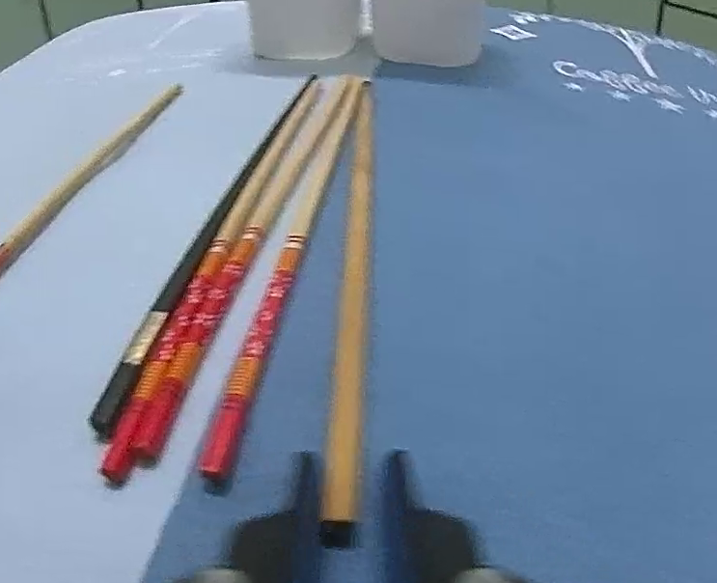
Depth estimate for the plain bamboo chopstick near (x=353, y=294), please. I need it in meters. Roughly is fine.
Estimated at 0.17 m.
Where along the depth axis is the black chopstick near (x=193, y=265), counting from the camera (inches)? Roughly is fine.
7 in from the camera.
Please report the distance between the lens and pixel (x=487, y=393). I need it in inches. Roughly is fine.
Pixel (x=487, y=393) sits about 6 in away.
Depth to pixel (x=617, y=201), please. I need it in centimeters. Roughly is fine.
21 cm.
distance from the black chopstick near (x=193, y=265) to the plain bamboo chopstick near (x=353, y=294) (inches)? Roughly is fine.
Just about 2 in.
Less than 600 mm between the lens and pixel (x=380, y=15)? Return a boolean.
true
